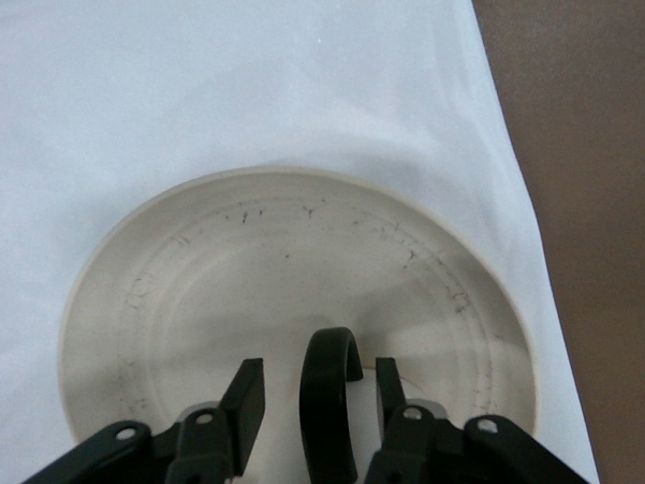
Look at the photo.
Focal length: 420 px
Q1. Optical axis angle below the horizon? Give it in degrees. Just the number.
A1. 72

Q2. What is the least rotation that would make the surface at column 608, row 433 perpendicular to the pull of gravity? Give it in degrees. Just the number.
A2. 0

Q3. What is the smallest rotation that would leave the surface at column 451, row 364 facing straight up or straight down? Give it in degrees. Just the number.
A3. 3

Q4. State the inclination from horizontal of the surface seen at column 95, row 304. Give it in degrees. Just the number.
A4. 33

